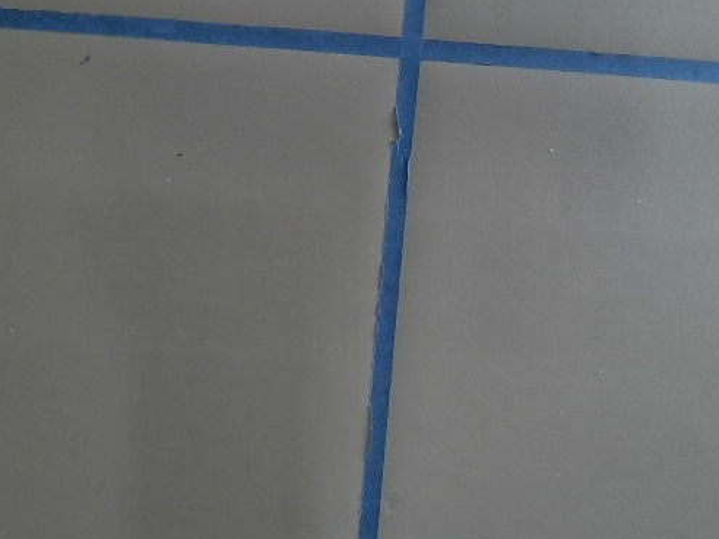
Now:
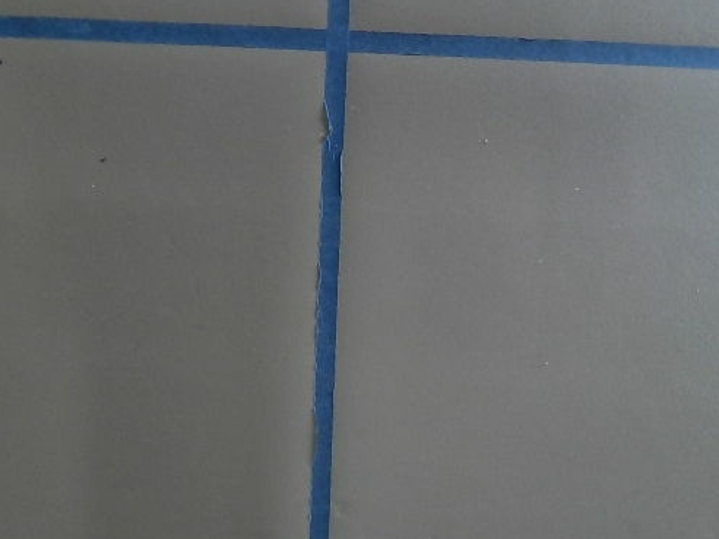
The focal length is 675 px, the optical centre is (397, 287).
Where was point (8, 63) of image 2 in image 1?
[94, 59]
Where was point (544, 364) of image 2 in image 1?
[598, 372]
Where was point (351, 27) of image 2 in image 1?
[425, 35]
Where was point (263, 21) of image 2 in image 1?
[340, 27]
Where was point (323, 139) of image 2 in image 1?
[392, 143]
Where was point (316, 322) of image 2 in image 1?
[376, 320]
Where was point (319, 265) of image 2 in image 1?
[382, 265]
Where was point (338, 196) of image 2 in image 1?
[404, 199]
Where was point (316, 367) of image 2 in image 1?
[374, 365]
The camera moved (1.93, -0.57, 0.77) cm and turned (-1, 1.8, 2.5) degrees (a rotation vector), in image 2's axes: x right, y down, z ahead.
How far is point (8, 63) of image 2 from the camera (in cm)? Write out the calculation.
In image 1: (94, 59)
Lens distortion: small
With the camera's turn undone = (94, 59) rotated by (1, -1.8, -2.5) degrees = (56, 56)
Disparity in x = 56 - 8 = 48 px
Pixels from centre = 56 - 397 = -341 px
Depth = (focal length * move right - pixels from centre * move ahead) / disparity = (675 * 1.93 - (-341) * 0.77) / 48 = (1302.75 - (-262.57)) / 48 = 1565.32 / 48 = 32.6 cm
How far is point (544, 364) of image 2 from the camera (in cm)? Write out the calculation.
In image 1: (598, 372)
Lens distortion: small
With the camera's turn undone = (598, 372) rotated by (1, -1.8, -2.5) degrees = (578, 351)
Disparity in x = 578 - 544 = 34 px
Pixels from centre = 578 - 397 = 181 px
Depth = (focal length * move right - pixels from centre * move ahead) / disparity = (675 * 1.93 - 181 * 0.77) / 34 = (1302.75 - 139.37) / 34 = 1163.38 / 34 = 34.2 cm
